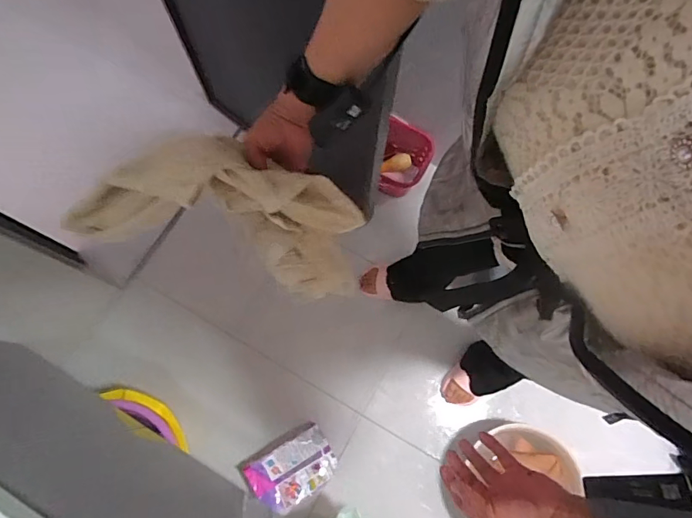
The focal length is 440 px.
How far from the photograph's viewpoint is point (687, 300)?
181 mm

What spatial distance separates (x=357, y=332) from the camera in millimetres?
1407

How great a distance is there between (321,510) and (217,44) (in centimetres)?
121.3

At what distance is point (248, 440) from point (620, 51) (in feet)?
4.107

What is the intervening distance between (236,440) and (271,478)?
0.502 feet

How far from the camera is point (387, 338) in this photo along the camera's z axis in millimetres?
1394

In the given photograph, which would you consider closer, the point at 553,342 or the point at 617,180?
the point at 617,180

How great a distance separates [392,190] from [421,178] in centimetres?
9.9

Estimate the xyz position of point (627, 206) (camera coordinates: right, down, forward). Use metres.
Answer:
(0.119, -0.022, 0.188)

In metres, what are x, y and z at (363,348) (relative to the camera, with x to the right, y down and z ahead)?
(0.056, 0.282, 1.384)

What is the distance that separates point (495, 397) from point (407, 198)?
25.86 inches

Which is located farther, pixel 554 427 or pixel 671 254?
pixel 554 427

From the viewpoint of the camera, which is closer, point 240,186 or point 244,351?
point 240,186

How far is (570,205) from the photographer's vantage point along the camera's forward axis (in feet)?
0.679

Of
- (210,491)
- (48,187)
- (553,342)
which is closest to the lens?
(553,342)

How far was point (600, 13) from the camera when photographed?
180 mm

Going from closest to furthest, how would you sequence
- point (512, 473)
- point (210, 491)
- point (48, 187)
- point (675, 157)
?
point (675, 157) → point (512, 473) → point (210, 491) → point (48, 187)

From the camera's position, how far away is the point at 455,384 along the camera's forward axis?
1.247 meters

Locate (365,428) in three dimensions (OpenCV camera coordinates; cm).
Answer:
(5.6, 48.5, 126.7)

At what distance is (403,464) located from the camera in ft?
4.048

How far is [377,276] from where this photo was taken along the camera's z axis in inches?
51.76

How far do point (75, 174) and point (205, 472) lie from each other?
168.0 cm

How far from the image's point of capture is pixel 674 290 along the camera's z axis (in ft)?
0.604
